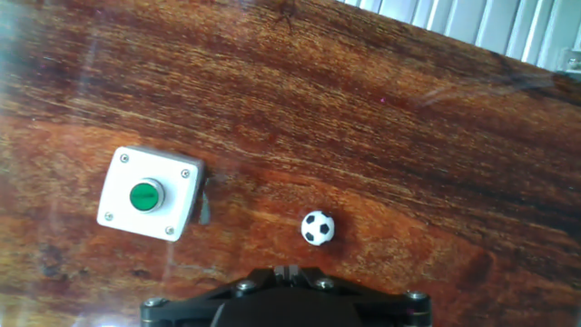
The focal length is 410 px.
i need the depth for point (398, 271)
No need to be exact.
Around 0.46 meters.
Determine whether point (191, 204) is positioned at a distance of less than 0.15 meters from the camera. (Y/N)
N.
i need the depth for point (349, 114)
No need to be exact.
Around 0.45 meters.
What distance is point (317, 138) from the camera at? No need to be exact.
Around 0.44 meters.
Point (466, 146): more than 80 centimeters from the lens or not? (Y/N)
N.
